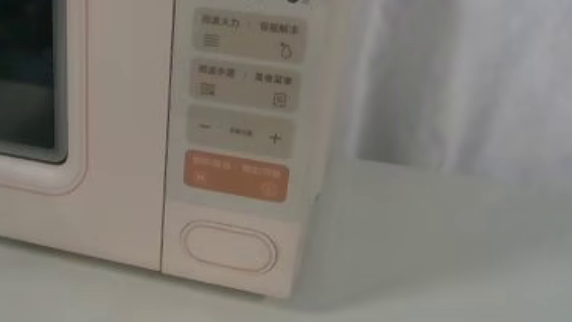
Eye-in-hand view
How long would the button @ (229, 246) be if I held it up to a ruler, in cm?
5.6
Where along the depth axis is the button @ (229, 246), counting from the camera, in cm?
36.1
